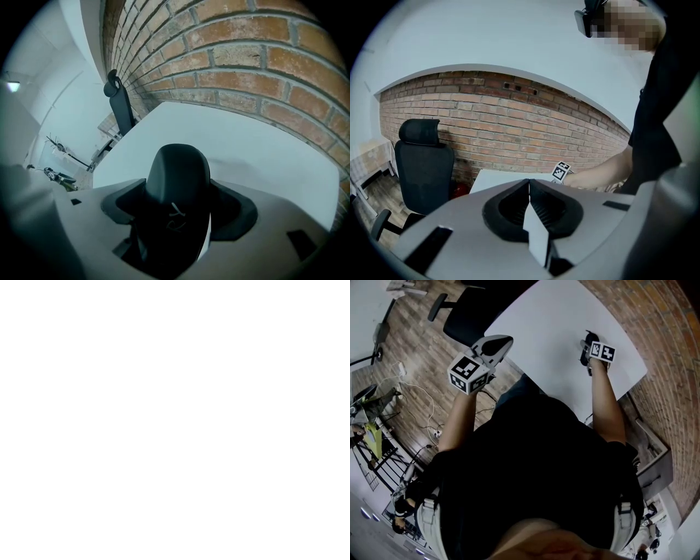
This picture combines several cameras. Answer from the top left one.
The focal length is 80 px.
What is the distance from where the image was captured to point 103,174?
30.1 centimetres

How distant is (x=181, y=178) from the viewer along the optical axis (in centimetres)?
8.5

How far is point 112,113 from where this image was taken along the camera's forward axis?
136.6cm

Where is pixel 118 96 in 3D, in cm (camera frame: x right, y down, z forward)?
(-42.8, -32.8, 50.2)

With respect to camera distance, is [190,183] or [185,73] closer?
[190,183]

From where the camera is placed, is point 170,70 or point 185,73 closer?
point 185,73

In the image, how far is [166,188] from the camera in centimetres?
7.9

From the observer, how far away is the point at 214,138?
0.203m

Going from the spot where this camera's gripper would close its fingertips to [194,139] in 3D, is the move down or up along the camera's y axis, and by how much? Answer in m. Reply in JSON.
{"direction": "up", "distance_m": 0.058}

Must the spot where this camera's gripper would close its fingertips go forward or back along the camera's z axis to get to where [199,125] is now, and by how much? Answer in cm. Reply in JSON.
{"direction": "forward", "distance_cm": 14.4}

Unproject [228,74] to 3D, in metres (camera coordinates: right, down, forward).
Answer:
(0.129, -0.162, 0.147)

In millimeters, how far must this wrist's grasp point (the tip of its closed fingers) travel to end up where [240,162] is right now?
149

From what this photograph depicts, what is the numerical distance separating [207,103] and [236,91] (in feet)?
0.385

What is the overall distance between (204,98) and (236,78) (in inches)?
5.26

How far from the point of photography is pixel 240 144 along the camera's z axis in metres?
0.165

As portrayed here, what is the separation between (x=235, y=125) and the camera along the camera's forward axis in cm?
19.5

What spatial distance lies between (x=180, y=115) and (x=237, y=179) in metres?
0.275

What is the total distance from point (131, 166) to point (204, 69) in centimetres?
38.1

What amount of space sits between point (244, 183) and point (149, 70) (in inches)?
22.26

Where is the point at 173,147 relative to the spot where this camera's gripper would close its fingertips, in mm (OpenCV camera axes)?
(4, -45, 1)

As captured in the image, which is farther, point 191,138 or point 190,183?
point 191,138

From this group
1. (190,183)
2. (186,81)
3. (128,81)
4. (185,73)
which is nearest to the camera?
(190,183)

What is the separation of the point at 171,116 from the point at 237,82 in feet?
0.848

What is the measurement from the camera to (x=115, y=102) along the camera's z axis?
0.595m

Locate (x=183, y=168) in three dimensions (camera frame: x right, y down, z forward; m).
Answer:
(0.009, 0.031, 0.092)

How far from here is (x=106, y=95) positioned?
1.992 ft

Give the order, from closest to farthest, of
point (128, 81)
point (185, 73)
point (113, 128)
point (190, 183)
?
point (190, 183), point (185, 73), point (128, 81), point (113, 128)
